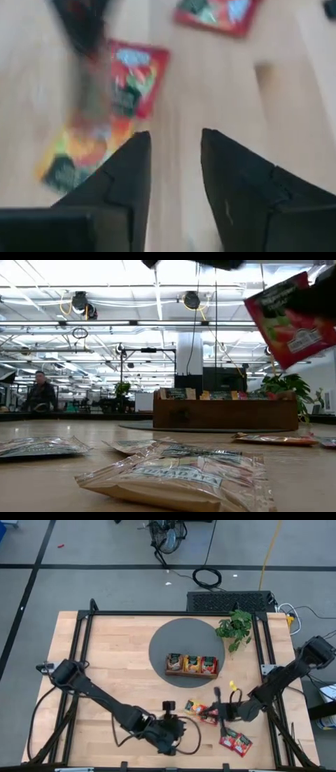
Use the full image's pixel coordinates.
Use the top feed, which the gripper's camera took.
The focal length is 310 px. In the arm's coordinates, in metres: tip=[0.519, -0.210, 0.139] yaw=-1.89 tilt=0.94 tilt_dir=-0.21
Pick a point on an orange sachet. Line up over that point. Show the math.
Orange sachet: pixel (76, 151)
Going straight down, the gripper lands at: (187, 213)
Offset right in the picture ~ -0.088 m
Offset up in the picture ~ 0.051 m
Picture right, in the arm's axes = (cos(yaw), sin(yaw)) = (cos(-1.89), sin(-1.89)) = (-0.314, -0.949)
Picture up, in the arm's axes = (-sin(yaw), cos(yaw)) = (0.949, -0.314)
Move = offset right * picture right + offset up * picture up = -0.088 * (-0.314, -0.949) + 0.051 * (0.949, -0.314) = (0.076, 0.067) m
New position = tip + move = (0.519, -0.210) + (0.076, 0.067) = (0.595, -0.143) m
Distance to move = sqrt(0.076**2 + 0.067**2) = 0.101 m
Lined up already (within 0.02 m)? 0.101 >= 0.02, so no
